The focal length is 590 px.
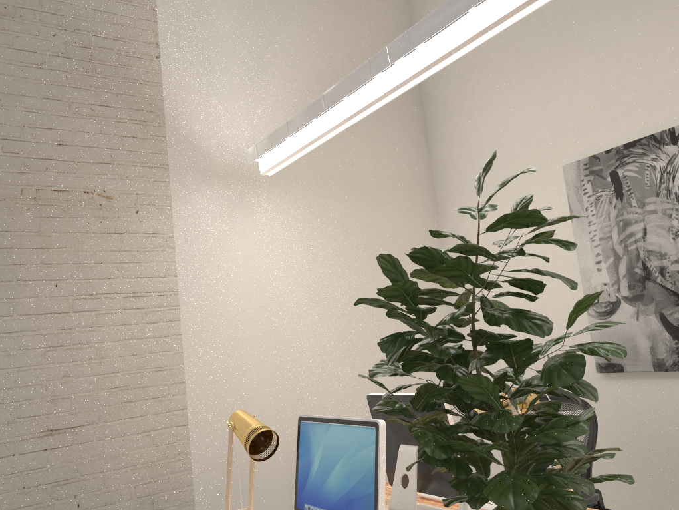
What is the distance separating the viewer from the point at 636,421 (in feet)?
10.2

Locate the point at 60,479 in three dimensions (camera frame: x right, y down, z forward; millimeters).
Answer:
(-1252, 1005, 2633)

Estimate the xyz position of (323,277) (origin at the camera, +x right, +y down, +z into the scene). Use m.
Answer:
(-0.10, 0.14, 3.64)

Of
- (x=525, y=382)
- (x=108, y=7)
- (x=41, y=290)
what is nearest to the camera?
(x=525, y=382)

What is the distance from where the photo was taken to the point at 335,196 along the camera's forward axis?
3805 millimetres

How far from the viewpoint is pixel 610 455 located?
1.04 meters

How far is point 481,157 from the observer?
156 inches

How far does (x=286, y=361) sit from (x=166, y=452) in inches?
32.1

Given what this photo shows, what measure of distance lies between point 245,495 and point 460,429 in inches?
92.4

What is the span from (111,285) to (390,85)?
5.49 feet

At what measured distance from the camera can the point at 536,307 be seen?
11.9 ft

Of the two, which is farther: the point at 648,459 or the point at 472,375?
the point at 648,459

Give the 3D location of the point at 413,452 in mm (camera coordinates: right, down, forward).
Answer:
(299, 793, 2358)

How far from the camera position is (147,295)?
301 cm

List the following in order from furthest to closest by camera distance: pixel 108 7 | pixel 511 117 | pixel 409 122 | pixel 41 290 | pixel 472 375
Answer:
pixel 409 122
pixel 511 117
pixel 108 7
pixel 41 290
pixel 472 375

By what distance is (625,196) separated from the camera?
3.10 metres

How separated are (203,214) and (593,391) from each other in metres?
2.56

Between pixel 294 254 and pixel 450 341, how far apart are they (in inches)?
95.1

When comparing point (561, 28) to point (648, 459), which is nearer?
point (648, 459)

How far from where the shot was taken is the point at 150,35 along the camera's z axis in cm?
328

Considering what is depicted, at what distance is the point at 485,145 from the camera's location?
3.94 metres

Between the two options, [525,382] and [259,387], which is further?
[259,387]

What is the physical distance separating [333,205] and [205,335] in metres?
1.20
